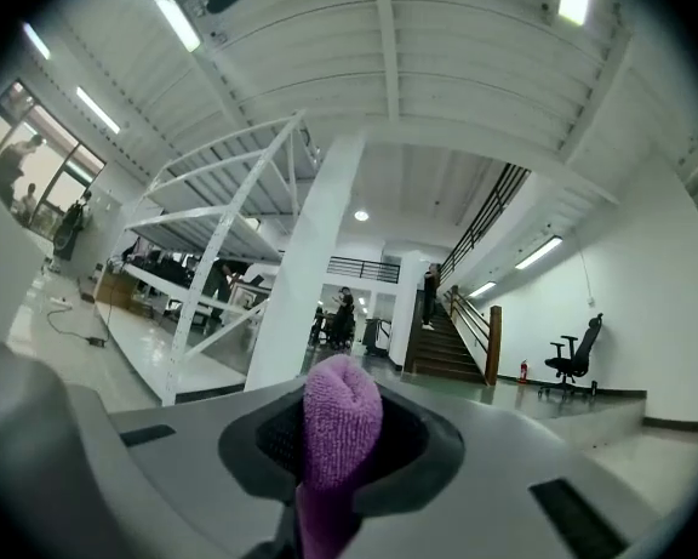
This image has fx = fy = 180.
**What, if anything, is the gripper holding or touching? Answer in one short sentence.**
The gripper is holding a purple, textured cloth.

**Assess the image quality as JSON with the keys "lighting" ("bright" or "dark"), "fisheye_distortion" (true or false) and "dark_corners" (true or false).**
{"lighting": "bright", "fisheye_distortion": true, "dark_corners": true}

**Could you estimate how far the staircase at pixel [448, 344] is from the camera? [feet]**
10.1

**depth from camera for point [268, 254]
[feet]**
3.8

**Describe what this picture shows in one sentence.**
A wide-angle view from a gripper holding a purple cloth shows a large white indoor space with a metal rack, a staircase, a black office chair and a few people in the background.

